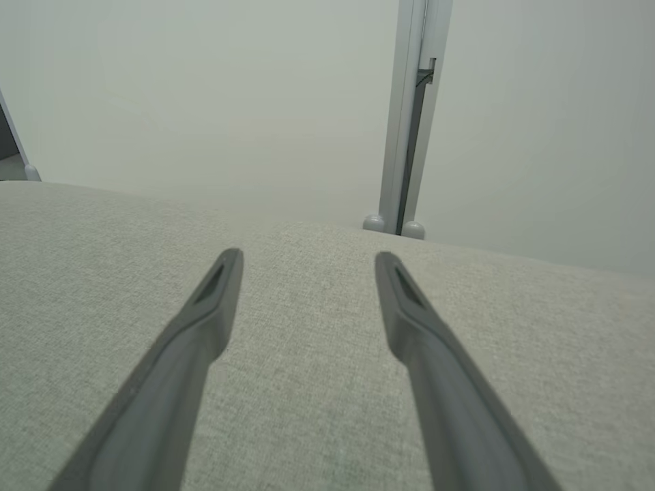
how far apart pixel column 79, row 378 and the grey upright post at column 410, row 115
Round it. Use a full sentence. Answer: The straight-line distance between pixel column 79, row 378 and the grey upright post at column 410, row 115 is 52 cm.
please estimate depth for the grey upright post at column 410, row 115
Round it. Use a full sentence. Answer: The depth of the grey upright post at column 410, row 115 is 52 cm.
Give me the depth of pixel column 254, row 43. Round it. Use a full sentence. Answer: Pixel column 254, row 43 has a depth from the camera of 53 cm.
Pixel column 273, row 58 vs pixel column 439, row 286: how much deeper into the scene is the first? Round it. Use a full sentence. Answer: Relative to the camera, pixel column 273, row 58 is deeper than pixel column 439, row 286 by 29 cm.
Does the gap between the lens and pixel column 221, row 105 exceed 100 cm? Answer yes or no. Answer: No
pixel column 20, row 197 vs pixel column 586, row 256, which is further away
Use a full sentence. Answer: Measured from the camera, the farther of pixel column 20, row 197 and pixel column 586, row 256 is pixel column 586, row 256.
